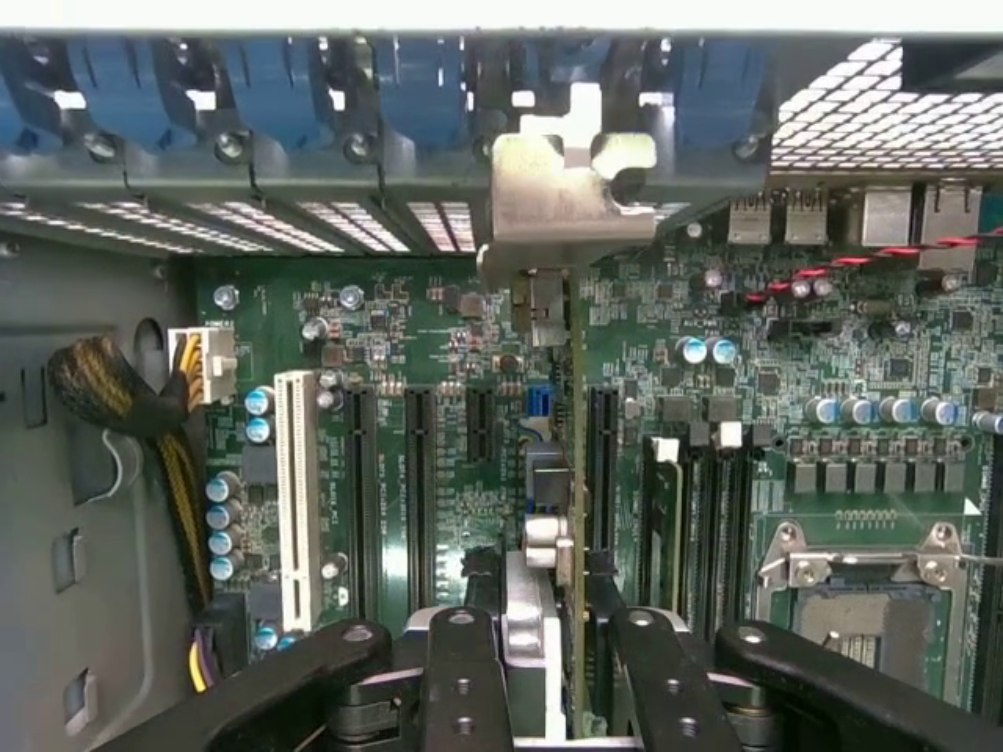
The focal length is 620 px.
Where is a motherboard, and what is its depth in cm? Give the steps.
Pixel: (785, 470)
Endpoints: (208, 429), (991, 479)
Apparent size = √((991 - 208)² + (479 - 429)²) = 785 px
True size ≈ 27.3 cm
Distance from the camera = focal length · true size / apparent size = 620 · 27.3 / 785 = 21.6 cm
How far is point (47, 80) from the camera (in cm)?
8.9
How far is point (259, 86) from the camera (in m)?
0.082
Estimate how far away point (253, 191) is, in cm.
10.0
